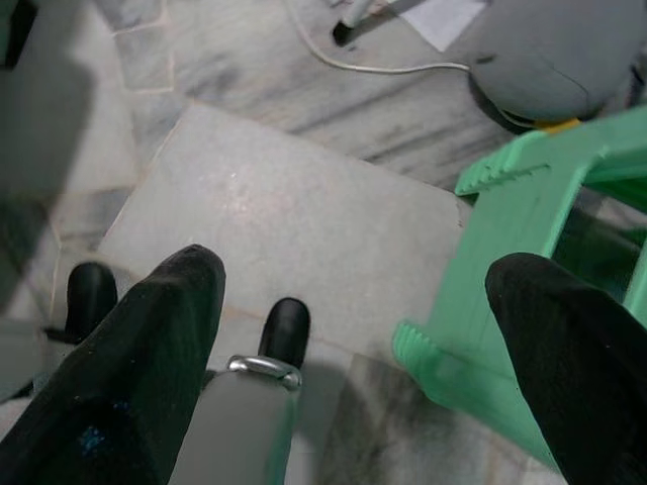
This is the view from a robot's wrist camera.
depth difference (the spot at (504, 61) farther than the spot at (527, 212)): 0.119 metres.
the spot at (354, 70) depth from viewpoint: 0.685 metres.
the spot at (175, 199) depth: 0.660 metres.
